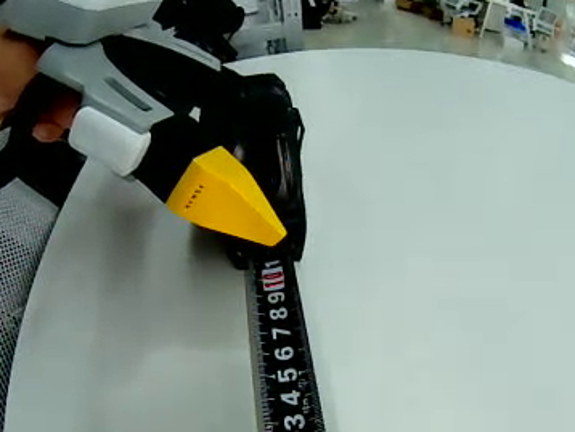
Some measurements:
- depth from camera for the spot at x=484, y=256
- 6.6 in
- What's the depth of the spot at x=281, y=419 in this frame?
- 4.1 in
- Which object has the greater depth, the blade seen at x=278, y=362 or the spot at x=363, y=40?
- the spot at x=363, y=40
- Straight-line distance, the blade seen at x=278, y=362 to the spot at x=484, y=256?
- 5.0 in
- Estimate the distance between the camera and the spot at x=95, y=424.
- 4.9 in
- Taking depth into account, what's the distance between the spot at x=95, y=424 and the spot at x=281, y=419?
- 3.9 in
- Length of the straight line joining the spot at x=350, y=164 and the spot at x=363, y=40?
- 124.9 in
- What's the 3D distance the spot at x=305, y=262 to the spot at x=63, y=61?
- 6.3 in
